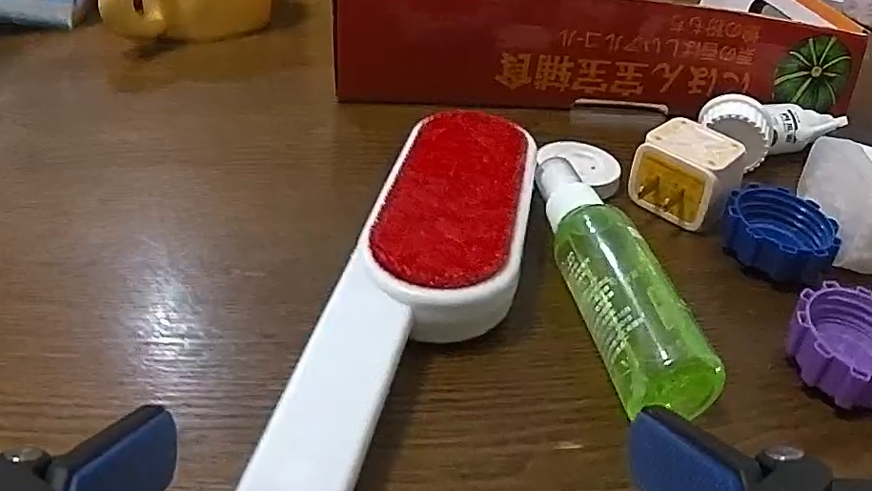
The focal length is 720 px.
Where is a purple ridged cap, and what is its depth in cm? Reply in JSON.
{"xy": [855, 373], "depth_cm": 19.8}
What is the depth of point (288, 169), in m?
0.33
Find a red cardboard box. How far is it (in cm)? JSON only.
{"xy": [516, 15], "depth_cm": 35.5}
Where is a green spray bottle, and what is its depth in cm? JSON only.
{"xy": [659, 359], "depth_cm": 19.2}
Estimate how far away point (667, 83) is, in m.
0.38
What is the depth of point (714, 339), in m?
0.24
